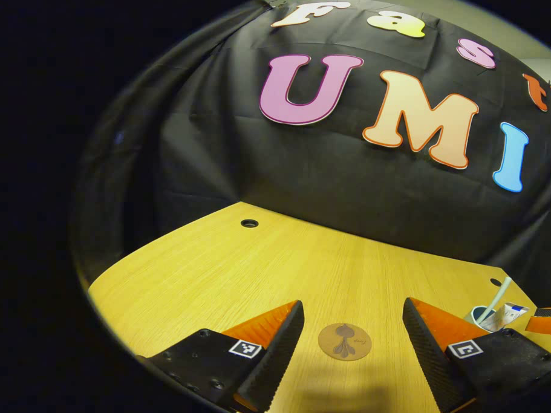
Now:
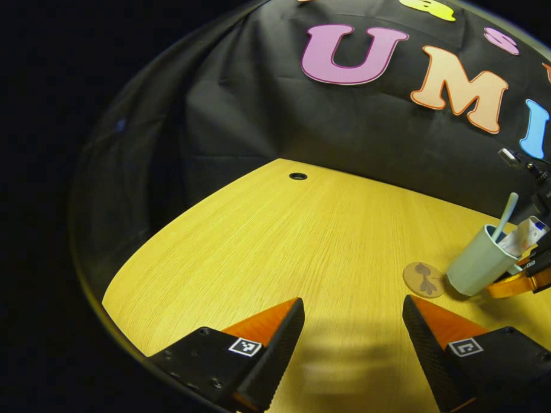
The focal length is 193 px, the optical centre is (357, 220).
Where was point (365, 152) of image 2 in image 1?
[317, 197]
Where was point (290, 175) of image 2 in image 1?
[241, 222]
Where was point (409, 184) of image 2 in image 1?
[366, 230]
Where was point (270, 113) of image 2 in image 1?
[232, 155]
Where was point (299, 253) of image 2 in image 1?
[217, 301]
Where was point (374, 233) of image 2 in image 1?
[302, 287]
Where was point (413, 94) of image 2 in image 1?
[365, 132]
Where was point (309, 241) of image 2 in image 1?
[230, 291]
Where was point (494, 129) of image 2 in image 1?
[461, 164]
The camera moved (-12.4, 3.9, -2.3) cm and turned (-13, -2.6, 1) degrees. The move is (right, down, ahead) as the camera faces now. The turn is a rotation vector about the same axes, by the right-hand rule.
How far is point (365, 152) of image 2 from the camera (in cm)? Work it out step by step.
In image 1: (317, 197)
Lens distortion: too large to triangulate
Depth by eye ≈ 58.7 cm
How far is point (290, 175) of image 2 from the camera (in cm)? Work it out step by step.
In image 1: (241, 222)
Lens distortion: too large to triangulate
Depth by eye ≈ 52.1 cm
